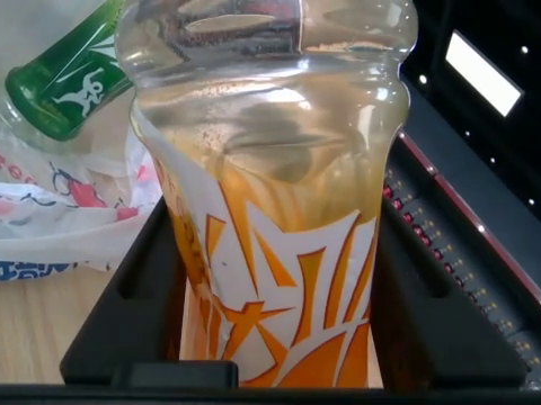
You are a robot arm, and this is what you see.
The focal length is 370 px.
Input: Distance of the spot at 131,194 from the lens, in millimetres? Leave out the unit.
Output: 320
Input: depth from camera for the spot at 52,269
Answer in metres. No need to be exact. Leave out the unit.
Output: 0.21
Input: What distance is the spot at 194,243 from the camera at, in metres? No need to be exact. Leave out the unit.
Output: 0.09
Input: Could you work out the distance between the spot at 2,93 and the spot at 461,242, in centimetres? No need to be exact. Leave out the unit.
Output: 268
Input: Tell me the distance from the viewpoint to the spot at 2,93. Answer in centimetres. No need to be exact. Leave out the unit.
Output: 28
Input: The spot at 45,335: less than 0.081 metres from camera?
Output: no
